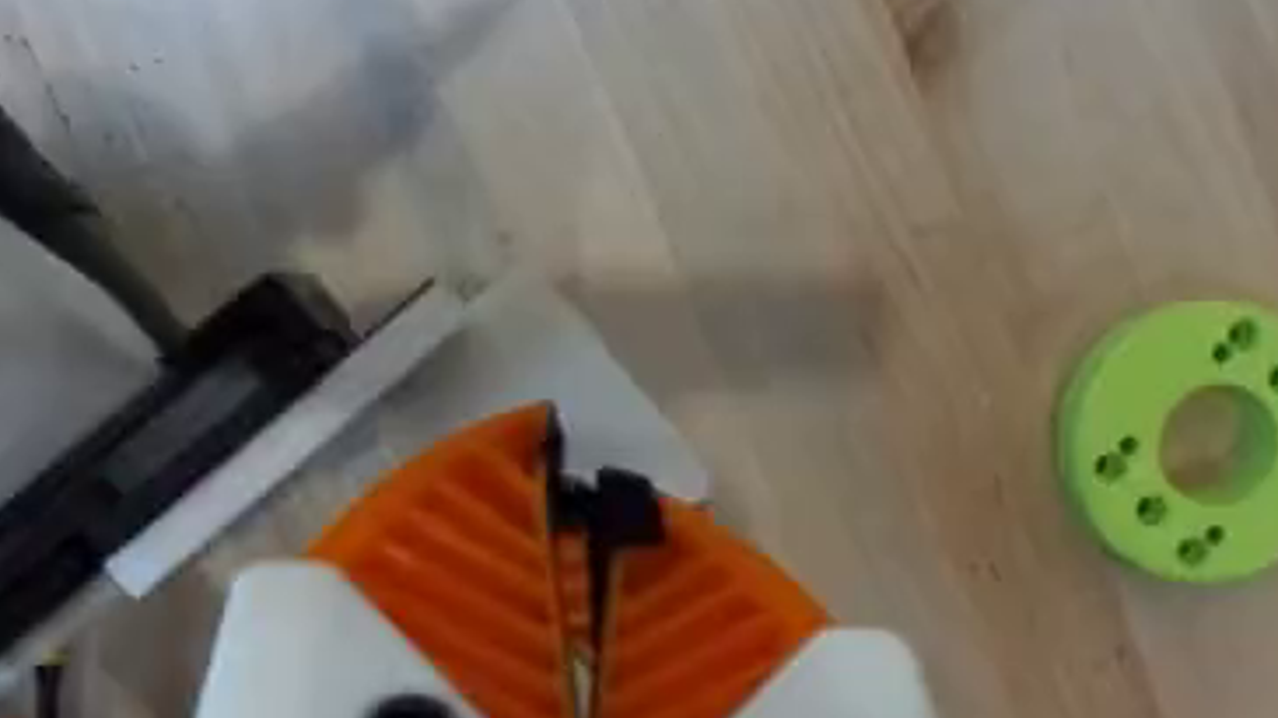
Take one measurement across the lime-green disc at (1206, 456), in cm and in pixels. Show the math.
Real span ≈ 8.7 cm
Edges: (1206, 302), (1206, 583)
Span in pixels = 583 - 302 = 281 px
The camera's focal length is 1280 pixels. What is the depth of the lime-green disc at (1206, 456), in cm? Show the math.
Distance = focal length · real span / span in pixels = 1280 · 8.7 / 281 = 39.6 cm
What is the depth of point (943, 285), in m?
0.406
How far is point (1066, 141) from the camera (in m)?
0.404
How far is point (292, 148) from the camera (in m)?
0.395
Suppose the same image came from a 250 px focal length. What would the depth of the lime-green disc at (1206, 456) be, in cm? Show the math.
Distance = focal length · real span / span in pixels = 250 · 8.7 / 281 = 7.7 cm
